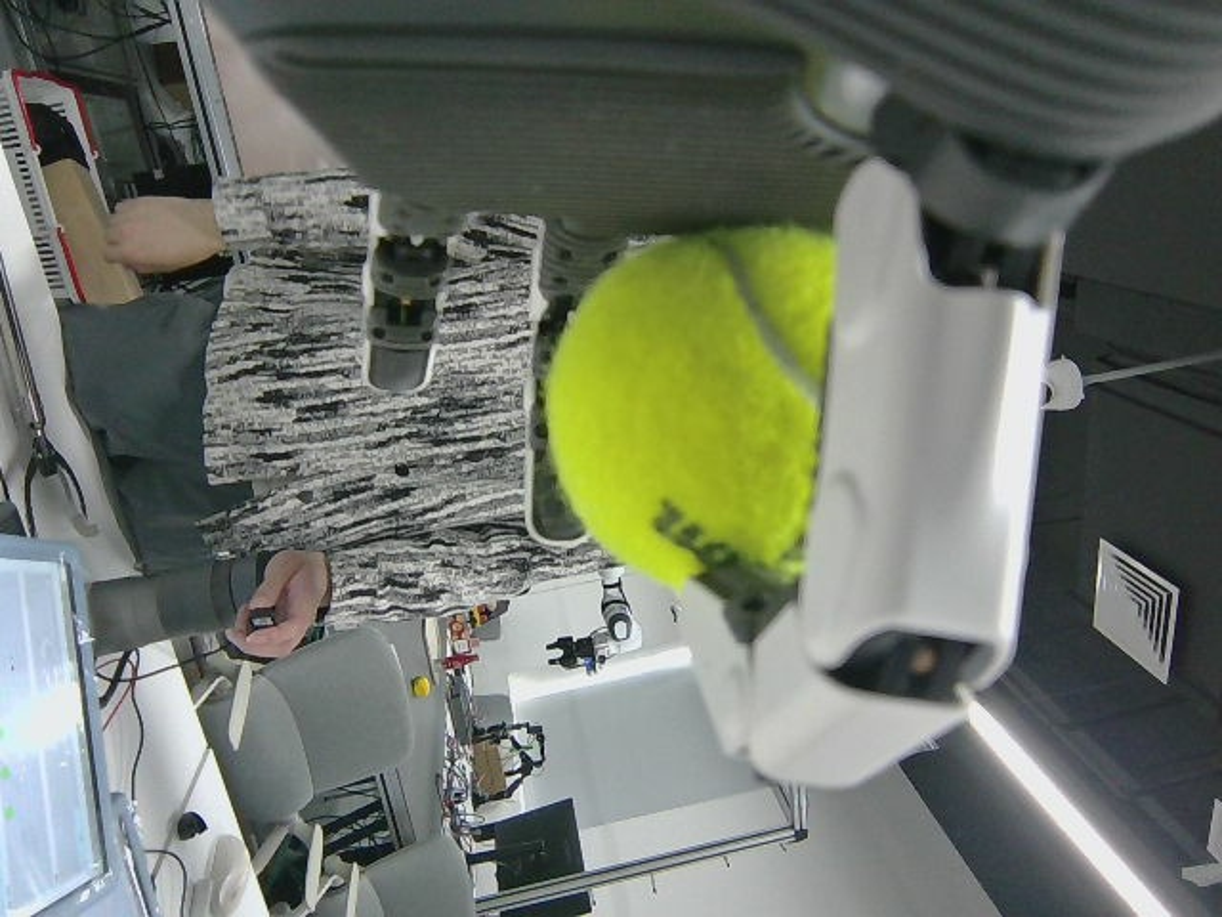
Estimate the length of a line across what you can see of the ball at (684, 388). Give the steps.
Physical size ≈ 4.1 cm
Edge pixels: (665, 582), (700, 235)
Size in pixels = sqrt((700 - 665)^2 + (582 - 235)^2) = 349 px
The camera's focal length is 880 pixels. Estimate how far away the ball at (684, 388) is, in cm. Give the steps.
Distance = focal length * physical size / size in pixels = 880 * 4.1 / 349 = 10.3 cm
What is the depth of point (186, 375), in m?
1.136
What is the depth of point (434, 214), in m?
0.157
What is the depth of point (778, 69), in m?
0.078
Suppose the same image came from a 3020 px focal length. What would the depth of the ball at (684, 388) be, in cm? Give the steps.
Distance = focal length * physical size / size in pixels = 3020 * 4.1 / 349 = 35.5 cm
